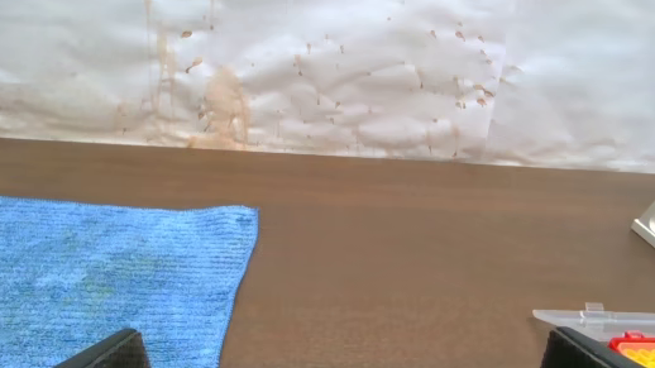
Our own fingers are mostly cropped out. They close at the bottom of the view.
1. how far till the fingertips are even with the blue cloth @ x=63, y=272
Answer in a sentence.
Moving straight along its axis, the tool tip reaches the level of the blue cloth @ x=63, y=272 after 0.204 meters.
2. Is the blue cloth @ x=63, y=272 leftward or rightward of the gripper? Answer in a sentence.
Relative to the gripper, the blue cloth @ x=63, y=272 is on the left.
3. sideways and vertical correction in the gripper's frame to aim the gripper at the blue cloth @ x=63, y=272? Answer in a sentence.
To line the gripper up with the blue cloth @ x=63, y=272 in its own frame, it should move 0.251 meters to the left and 0.139 meters down.
